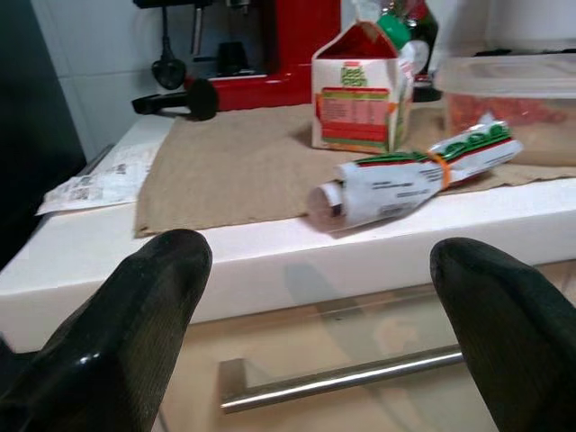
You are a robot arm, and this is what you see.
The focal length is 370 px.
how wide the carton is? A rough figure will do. Approximately 79 millimetres.
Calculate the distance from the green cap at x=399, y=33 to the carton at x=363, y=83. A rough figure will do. Best guess: 48 millimetres.
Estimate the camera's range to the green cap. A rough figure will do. It's about 278 millimetres away.
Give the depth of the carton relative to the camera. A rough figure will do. Somewhere near 277 millimetres.
